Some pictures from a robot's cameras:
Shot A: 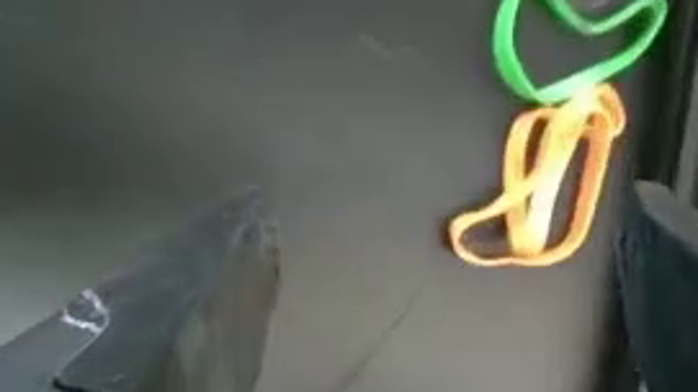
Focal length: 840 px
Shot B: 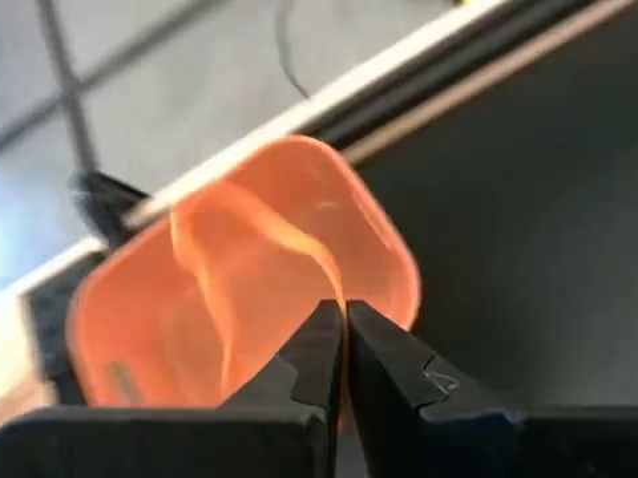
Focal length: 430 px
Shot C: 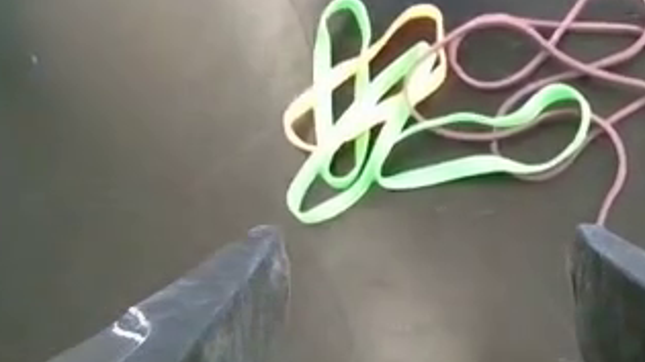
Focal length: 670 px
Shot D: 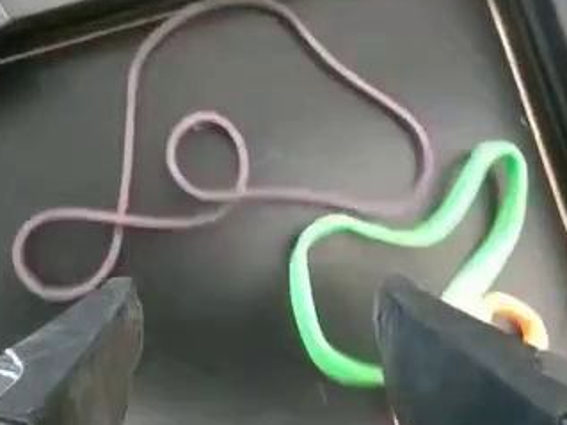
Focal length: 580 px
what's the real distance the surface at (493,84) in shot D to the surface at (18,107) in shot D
~0.120 m
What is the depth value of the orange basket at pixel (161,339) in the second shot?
That's 0.246 m.
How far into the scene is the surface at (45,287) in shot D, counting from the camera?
Roughly 0.134 m from the viewpoint.
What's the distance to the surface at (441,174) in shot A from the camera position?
Its depth is about 0.273 m.
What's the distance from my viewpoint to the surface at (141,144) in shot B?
Its depth is about 1.371 m.
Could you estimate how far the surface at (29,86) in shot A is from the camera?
Roughly 0.235 m from the viewpoint.
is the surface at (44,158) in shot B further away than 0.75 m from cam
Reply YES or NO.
YES
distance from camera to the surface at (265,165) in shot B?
About 0.204 m from the camera.
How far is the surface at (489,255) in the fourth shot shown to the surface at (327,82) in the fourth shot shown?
0.058 m
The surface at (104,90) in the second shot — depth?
I'd say 1.473 m.
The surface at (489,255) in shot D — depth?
It's about 0.148 m away.
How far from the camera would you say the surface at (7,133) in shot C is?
0.316 m or so.
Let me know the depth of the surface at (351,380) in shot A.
Roughly 0.270 m from the viewpoint.
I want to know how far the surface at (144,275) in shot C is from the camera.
Somewhere near 0.260 m.
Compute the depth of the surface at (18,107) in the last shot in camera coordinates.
Approximately 0.136 m.
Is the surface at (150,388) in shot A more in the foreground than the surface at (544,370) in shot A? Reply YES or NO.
YES
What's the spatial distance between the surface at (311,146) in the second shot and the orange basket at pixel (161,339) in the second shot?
Just about 0.144 m.
